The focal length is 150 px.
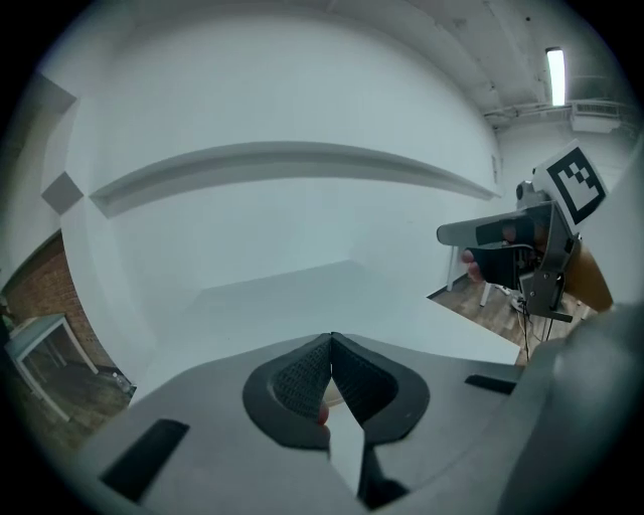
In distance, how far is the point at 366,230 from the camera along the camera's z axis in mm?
1102

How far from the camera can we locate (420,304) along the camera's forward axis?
49.8 cm

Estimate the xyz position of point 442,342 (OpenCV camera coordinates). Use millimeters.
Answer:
(309, 226, 317)

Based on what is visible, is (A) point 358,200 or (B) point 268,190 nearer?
(B) point 268,190

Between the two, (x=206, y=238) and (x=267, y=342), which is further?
(x=206, y=238)

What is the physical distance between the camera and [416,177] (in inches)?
46.18

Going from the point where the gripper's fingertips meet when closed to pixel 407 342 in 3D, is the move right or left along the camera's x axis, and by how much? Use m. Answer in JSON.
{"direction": "right", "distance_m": 0.209}

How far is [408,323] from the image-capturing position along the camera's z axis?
42.0cm

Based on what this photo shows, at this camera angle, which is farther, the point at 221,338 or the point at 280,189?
the point at 280,189

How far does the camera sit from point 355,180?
97.6cm

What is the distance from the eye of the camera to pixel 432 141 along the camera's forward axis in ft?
3.261

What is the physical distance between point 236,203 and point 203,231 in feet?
0.819

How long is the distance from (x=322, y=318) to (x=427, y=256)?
4.873 ft

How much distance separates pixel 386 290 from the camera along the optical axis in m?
0.632

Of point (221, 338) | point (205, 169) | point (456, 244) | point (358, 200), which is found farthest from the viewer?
point (358, 200)

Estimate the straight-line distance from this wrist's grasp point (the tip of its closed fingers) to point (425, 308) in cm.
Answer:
51.1

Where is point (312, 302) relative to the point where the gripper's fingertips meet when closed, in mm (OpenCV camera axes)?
(-65, 128, 497)

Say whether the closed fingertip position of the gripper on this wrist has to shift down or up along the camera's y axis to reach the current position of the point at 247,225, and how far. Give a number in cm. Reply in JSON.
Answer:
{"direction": "up", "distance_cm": 23.8}

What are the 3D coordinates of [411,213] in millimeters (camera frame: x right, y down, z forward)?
(760, -398, 1239)

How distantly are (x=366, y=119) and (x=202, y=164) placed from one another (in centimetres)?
102.2

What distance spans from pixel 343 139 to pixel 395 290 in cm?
85.7

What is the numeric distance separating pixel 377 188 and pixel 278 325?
1.096 meters

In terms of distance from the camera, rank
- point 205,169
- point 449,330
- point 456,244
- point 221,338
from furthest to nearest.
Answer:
1. point 205,169
2. point 221,338
3. point 449,330
4. point 456,244

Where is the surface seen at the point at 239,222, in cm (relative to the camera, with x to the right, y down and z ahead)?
(-48.9, -20.0, 78.4)

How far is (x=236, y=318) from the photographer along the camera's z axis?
0.524 metres

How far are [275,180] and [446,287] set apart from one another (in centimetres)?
245.4

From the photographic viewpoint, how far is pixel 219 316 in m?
0.536
